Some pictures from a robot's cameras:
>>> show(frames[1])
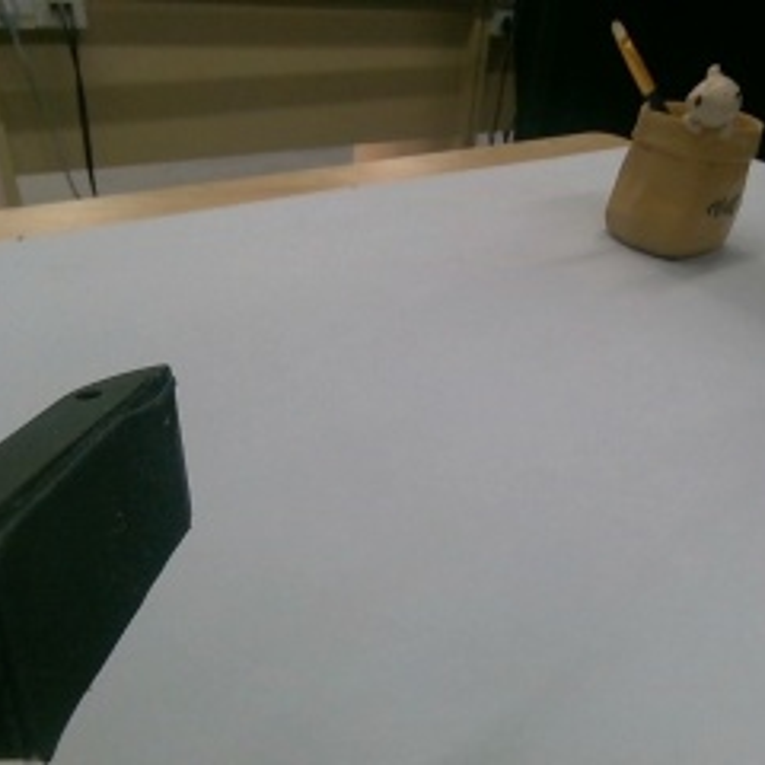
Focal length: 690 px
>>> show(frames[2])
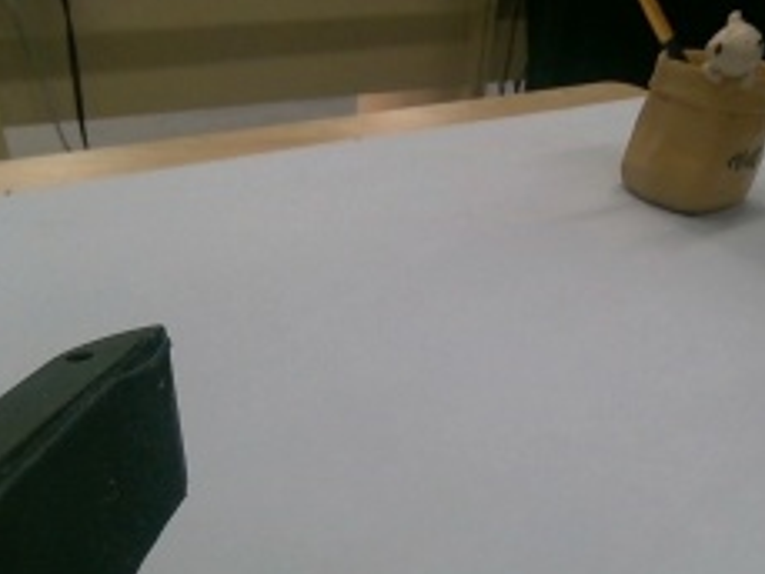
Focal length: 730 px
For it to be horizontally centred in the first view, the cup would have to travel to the left.
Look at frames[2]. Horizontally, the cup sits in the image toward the right.
